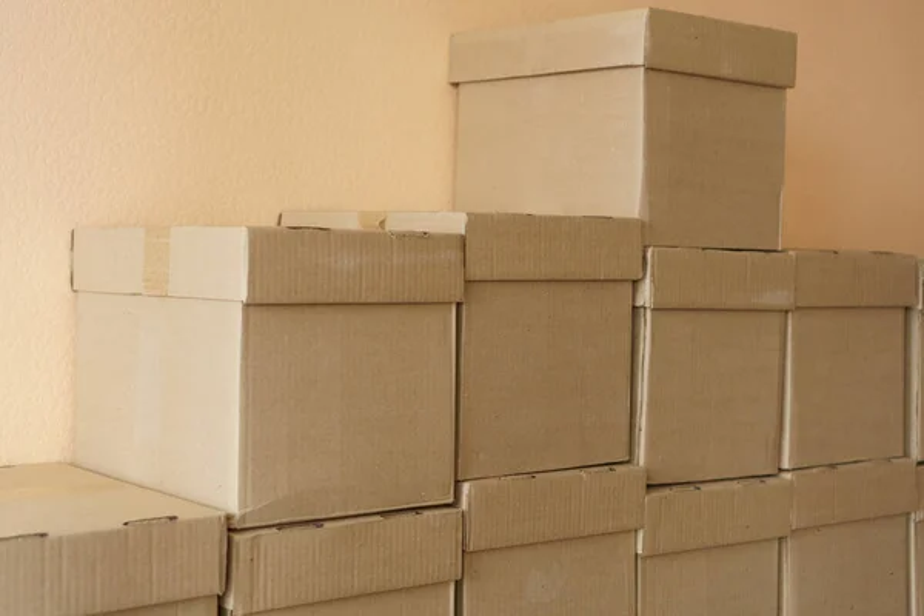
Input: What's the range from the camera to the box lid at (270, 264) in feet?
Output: 6.7 ft.
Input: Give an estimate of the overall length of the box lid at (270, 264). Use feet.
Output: 1.3 ft.
